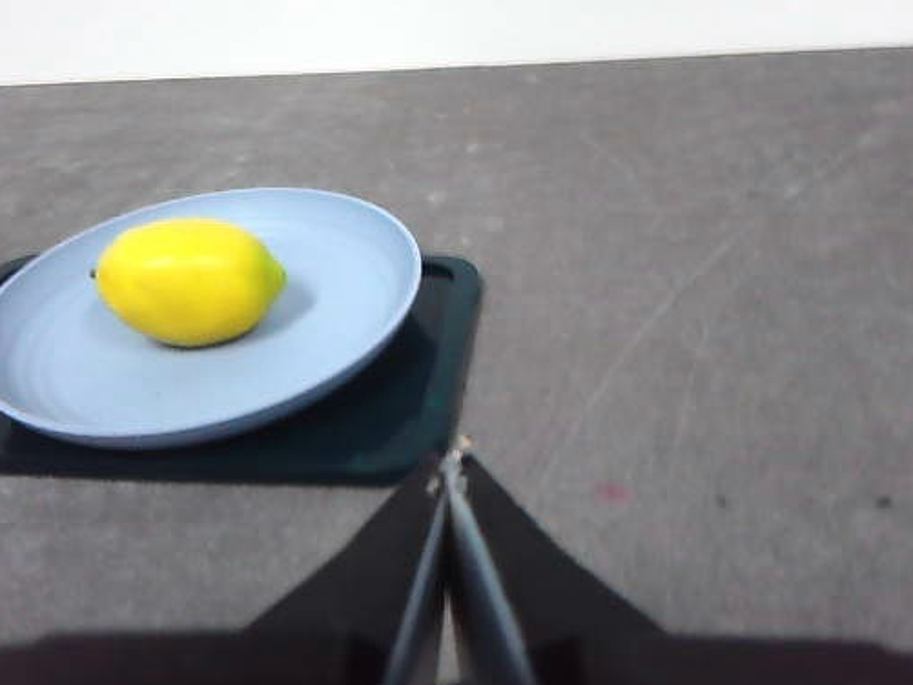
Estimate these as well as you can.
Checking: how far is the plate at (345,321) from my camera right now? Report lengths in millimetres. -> ~375 millimetres
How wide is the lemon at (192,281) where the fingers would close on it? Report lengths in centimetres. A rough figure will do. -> ~8 centimetres
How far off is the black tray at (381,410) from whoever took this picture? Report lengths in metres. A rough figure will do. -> ~0.33 metres
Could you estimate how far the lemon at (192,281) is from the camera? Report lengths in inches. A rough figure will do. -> ~14 inches
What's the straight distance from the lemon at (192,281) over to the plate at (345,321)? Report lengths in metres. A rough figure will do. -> ~0.07 metres
